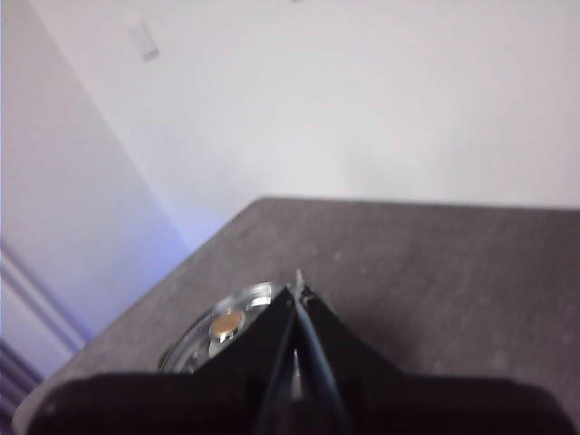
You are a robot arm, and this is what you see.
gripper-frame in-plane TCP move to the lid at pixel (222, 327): 88 millimetres left and 226 millimetres down.
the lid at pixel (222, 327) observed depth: 484 millimetres.
